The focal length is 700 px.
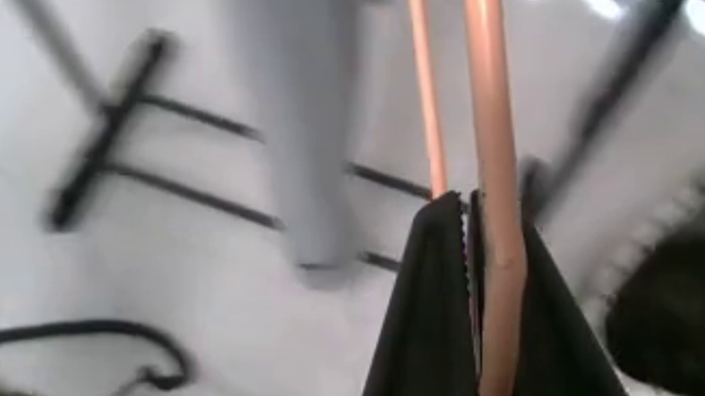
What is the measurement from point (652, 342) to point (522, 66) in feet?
1.87

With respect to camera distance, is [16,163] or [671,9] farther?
[16,163]

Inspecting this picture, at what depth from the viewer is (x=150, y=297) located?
1.16m

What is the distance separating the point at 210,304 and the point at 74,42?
572 mm

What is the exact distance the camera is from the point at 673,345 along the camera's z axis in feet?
3.55

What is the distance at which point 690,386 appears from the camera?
1.05 metres

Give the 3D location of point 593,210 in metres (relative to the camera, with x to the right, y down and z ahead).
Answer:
(0.431, 0.023, 1.213)

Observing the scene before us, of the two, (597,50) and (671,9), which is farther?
(597,50)

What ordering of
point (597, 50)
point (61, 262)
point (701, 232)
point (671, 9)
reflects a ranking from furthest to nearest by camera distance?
point (597, 50)
point (61, 262)
point (701, 232)
point (671, 9)

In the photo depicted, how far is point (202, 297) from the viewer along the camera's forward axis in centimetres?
115.7

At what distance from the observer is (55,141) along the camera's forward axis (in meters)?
1.26

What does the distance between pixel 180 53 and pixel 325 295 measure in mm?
541

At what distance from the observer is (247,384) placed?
1102 mm

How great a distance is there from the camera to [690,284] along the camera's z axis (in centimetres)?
110.3

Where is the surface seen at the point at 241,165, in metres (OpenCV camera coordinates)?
(-0.190, -0.056, 1.248)

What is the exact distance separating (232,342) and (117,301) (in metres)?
0.20

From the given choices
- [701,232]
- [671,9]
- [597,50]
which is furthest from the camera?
[597,50]

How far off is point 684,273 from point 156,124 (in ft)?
3.09

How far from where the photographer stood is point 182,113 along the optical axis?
1.28 metres

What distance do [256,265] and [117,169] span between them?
0.30m

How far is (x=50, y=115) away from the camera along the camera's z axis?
1.28 meters

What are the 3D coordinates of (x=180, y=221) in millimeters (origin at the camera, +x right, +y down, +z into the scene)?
(-287, 41, 1209)

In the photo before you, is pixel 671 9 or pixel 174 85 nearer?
pixel 671 9
